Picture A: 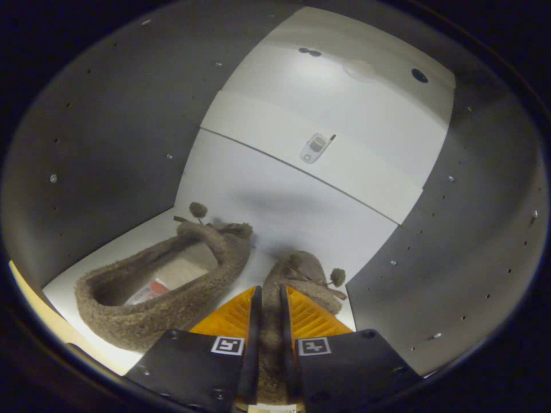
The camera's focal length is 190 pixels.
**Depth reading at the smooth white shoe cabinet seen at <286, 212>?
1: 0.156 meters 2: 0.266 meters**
2

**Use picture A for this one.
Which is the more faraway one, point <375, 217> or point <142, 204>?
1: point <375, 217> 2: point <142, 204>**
1

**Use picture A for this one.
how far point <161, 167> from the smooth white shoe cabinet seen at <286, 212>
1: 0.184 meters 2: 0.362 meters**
1

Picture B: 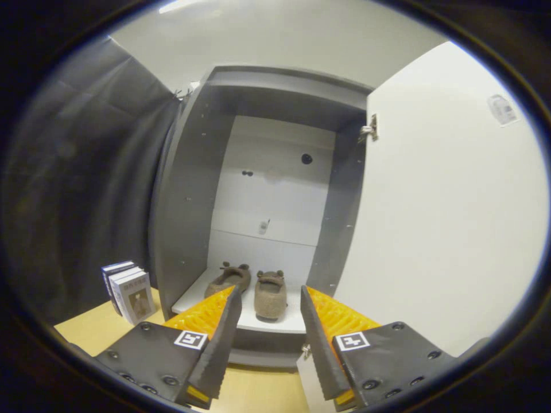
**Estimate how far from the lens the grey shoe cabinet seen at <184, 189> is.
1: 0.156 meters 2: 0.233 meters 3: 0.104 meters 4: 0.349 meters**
4

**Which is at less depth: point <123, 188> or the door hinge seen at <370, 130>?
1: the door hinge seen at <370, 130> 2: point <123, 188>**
1

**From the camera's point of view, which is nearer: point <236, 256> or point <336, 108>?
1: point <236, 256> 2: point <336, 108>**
2

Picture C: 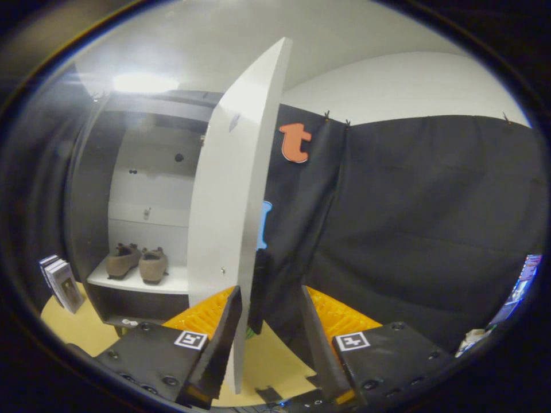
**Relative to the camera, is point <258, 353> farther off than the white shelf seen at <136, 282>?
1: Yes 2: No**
1

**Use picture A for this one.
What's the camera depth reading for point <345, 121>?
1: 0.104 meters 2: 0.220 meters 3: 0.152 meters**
2

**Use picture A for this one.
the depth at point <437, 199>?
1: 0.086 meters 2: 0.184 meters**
2

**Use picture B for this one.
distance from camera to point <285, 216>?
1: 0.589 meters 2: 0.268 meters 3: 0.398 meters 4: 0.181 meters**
1

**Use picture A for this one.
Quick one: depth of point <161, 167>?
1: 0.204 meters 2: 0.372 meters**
1

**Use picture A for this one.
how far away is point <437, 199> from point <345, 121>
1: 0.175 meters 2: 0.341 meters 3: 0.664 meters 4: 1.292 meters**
1

